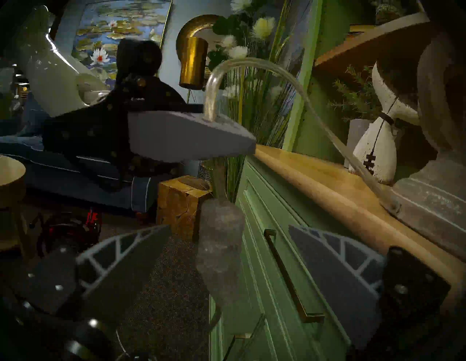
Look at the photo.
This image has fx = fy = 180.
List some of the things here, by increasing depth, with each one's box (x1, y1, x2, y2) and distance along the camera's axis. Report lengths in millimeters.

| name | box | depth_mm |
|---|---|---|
| green drawer cabinet | [210, 158, 354, 361] | 265 |
| white glossy sculpture | [353, 63, 418, 184] | 293 |
| potted green plant | [329, 66, 382, 152] | 395 |
| white flower | [252, 17, 275, 40] | 668 |
| white flower | [228, 46, 248, 59] | 886 |
| white flower | [270, 86, 283, 102] | 966 |
| white flower | [223, 85, 239, 99] | 1112 |
| wooden block stool | [157, 176, 213, 242] | 1233 |
| white flower | [220, 35, 237, 49] | 1241 |
| water lily painting | [72, 0, 171, 89] | 1620 |
| white flower | [91, 48, 110, 66] | 1736 |

